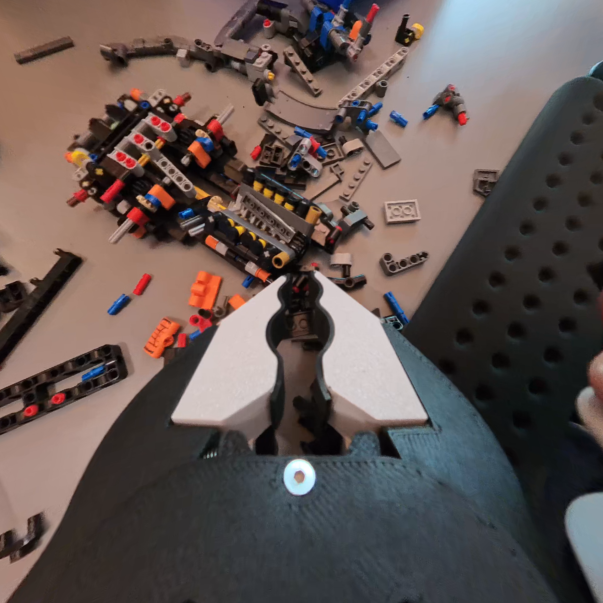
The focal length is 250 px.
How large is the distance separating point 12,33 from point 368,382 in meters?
0.411

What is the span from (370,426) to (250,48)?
0.906 feet

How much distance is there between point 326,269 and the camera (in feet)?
0.587

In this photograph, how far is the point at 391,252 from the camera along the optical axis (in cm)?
18.2

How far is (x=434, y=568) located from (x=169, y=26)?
37.4 cm

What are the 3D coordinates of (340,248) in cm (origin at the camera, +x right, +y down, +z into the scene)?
(2.8, -3.8, 18.2)

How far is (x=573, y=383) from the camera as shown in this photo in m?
0.142

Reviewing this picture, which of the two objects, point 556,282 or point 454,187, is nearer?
point 556,282

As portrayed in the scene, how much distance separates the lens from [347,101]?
19.1 centimetres

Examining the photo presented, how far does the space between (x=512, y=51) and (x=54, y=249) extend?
16.08 inches

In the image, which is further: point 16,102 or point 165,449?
point 16,102

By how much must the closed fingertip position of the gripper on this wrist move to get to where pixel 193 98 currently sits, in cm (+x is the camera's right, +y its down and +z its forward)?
(-9.0, -15.4, 5.9)

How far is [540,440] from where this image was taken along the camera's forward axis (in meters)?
0.136

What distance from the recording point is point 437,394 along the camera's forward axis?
69 mm

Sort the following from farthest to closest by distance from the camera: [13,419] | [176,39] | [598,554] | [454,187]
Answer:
[176,39], [454,187], [13,419], [598,554]

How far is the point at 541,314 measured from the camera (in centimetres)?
15.1

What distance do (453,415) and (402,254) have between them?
13.7cm

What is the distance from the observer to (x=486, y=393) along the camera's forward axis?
0.467ft

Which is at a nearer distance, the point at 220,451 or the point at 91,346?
the point at 220,451

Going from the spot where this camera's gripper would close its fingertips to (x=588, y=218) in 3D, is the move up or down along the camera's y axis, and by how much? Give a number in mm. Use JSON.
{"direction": "up", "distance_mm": 39}

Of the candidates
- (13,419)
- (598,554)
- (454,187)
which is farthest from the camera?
(454,187)

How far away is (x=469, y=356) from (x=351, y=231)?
109 millimetres

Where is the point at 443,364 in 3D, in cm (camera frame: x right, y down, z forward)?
(8.2, 3.6, 14.6)

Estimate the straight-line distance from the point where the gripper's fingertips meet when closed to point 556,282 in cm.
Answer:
15.6

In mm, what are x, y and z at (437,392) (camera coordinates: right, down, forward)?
(38, 25, 70)

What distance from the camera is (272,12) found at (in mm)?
214

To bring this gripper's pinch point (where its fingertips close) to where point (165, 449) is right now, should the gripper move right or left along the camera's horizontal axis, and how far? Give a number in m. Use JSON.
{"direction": "left", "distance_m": 0.031}
